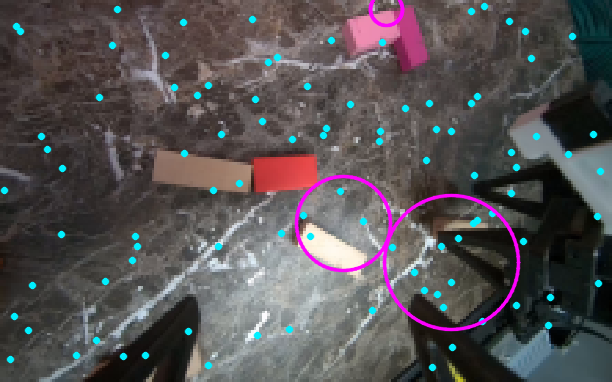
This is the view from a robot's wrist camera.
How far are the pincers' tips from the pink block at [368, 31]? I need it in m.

0.253m

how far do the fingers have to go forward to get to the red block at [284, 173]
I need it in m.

0.119m

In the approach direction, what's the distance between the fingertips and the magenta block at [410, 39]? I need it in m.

0.225m

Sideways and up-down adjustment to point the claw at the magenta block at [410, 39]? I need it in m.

right by 0.126m and up by 0.117m

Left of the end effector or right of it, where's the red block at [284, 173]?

left

